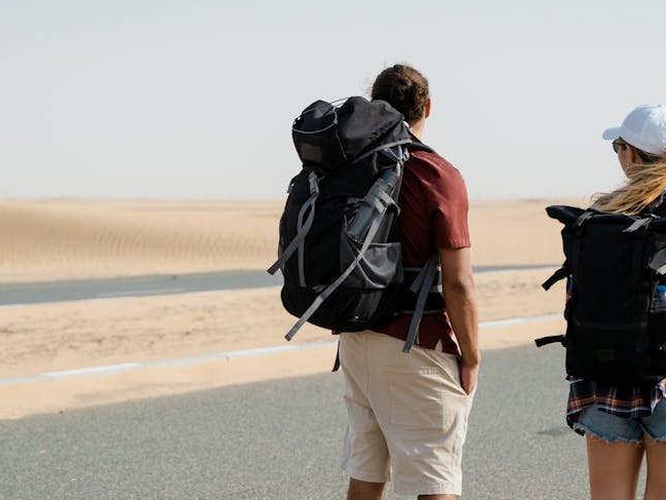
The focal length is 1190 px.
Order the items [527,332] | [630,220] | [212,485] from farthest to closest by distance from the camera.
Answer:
1. [527,332]
2. [212,485]
3. [630,220]

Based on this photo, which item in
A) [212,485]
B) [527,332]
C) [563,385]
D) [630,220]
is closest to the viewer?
[630,220]

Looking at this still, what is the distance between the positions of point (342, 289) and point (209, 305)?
1852 centimetres

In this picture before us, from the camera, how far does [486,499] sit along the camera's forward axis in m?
7.00

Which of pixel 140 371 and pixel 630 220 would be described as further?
pixel 140 371

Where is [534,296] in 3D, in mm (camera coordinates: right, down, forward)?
(4090, 942, 24257)

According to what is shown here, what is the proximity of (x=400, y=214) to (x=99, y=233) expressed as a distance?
45702 mm

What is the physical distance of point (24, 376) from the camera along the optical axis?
37.8 feet

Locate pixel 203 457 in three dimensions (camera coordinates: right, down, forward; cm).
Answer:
(-90, 144, 823)

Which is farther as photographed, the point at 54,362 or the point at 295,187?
the point at 54,362

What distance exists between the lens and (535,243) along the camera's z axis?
53429mm

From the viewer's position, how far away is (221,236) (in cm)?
4884

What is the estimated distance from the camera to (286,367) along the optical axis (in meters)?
13.1

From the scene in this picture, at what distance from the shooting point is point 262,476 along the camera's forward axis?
300 inches

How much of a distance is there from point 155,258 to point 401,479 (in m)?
40.5

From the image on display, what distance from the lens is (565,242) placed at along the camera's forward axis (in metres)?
3.87

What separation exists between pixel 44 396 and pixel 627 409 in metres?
7.71

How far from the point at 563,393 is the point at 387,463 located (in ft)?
23.0

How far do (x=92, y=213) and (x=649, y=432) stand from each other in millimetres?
54222

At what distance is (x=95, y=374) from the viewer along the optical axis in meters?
11.6

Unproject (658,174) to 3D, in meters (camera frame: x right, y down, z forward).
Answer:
(1.07, -0.25, 3.93)

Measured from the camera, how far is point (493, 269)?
37114 millimetres
